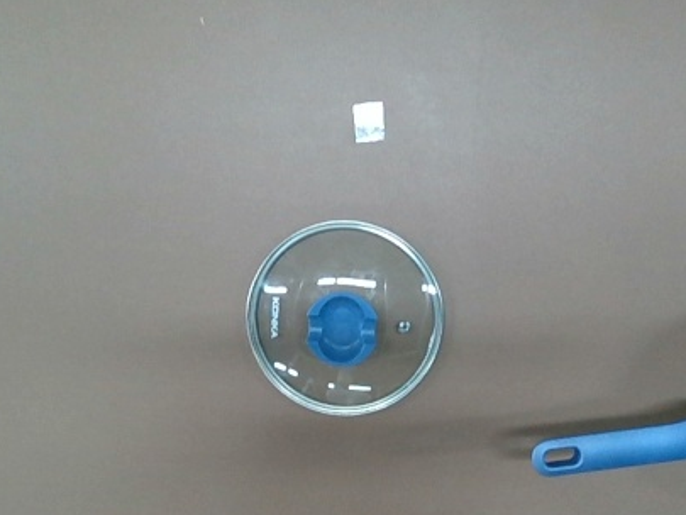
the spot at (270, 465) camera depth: 58.9 cm
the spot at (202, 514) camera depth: 59.7 cm
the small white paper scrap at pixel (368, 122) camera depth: 56.1 cm
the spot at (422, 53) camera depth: 55.3 cm
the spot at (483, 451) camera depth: 57.5 cm
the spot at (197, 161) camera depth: 57.3 cm
